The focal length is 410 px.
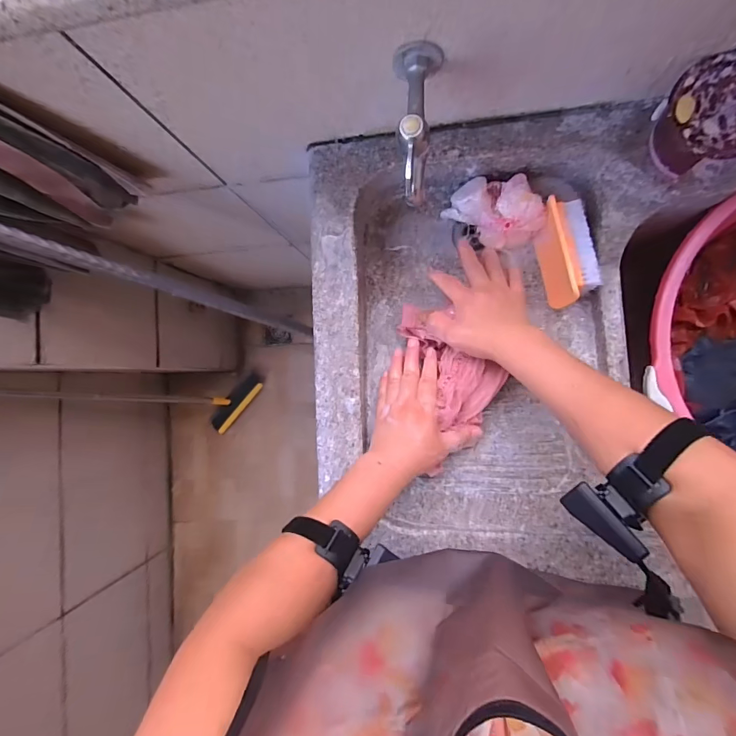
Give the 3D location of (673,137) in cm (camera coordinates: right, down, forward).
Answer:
(31.8, -23.9, 42.3)

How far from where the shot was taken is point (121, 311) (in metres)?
0.873

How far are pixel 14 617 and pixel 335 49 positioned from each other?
1253 mm

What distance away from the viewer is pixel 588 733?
18.1 centimetres

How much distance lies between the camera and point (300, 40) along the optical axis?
37.4 cm

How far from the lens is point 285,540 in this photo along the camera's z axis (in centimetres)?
37.9

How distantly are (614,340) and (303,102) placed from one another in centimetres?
46.2

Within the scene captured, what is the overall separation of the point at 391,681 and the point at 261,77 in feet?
1.737

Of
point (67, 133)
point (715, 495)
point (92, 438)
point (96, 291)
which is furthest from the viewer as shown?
point (92, 438)

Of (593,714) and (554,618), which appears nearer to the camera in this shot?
(593,714)

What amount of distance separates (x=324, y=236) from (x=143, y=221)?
450mm

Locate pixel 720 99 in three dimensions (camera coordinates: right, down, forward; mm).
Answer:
(367, -280, 424)

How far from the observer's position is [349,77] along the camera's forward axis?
42.4cm

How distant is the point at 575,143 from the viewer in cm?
48.4

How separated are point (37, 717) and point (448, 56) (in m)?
1.463

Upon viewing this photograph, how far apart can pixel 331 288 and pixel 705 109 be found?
1.469 feet

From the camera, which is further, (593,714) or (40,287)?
(40,287)

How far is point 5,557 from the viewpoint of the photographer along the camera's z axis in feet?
2.957

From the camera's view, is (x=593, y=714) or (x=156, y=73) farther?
(x=156, y=73)

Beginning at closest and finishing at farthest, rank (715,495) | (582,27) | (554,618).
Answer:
(554,618)
(715,495)
(582,27)

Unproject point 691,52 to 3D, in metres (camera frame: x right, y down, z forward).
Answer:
(0.320, -0.312, 0.403)

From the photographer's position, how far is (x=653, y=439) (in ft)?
1.036

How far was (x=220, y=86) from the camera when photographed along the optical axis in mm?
435
